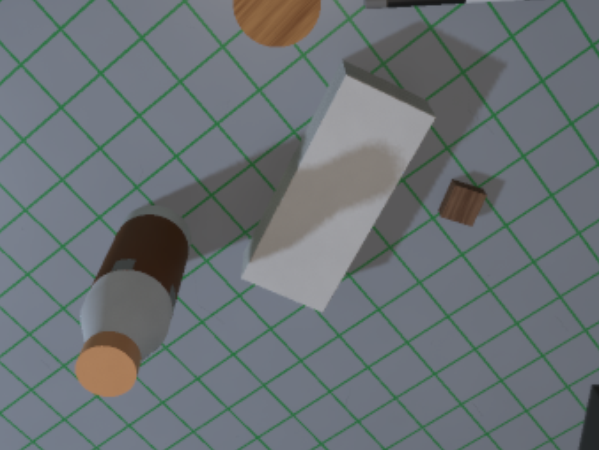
| spatial distance the bottle at (x=132, y=300) to the block at (x=335, y=186) (centimeters) | 13.7 |
| the bottle at (x=132, y=300) range from camera (centimeters) | 39.7 |
| true distance pixel (x=449, y=234) to pixel (x=412, y=360) (centimeters) | 10.1 |
| the block at (x=335, y=186) depth estimate (centimeters) | 45.3 |
| camera proximity pixel (x=27, y=146) vs pixel (x=181, y=434) | pixel (x=27, y=146) |
| viewer distance to pixel (x=412, y=360) (centimeters) | 55.0 |
| pixel (x=449, y=234) depth estimate (centimeters) | 50.9 |
